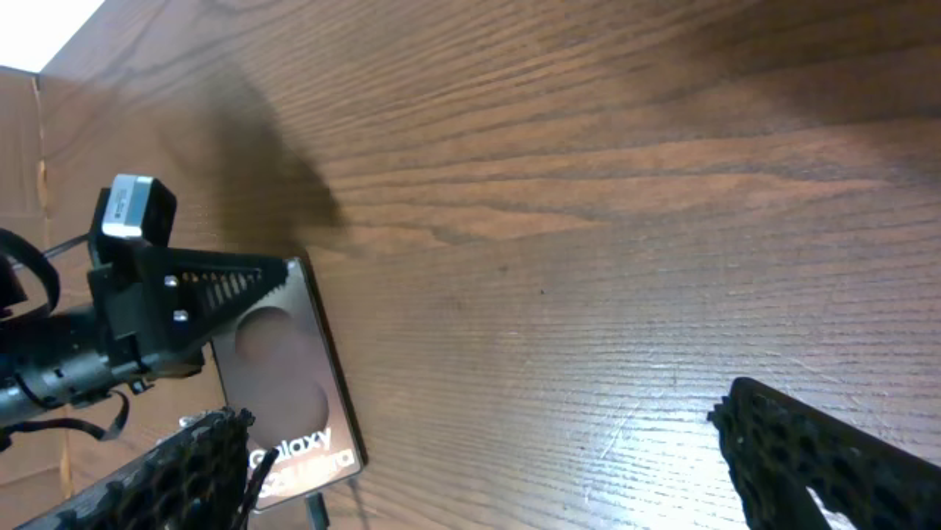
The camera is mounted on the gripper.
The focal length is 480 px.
Side offset from my fingertips to the phone?
A. right: 14.4 cm
B. left: 14.4 cm
B. left: 14.4 cm
What forward advance puts the fingertips level with the phone?
A. 12.7 cm
B. 21.8 cm
B. 21.8 cm
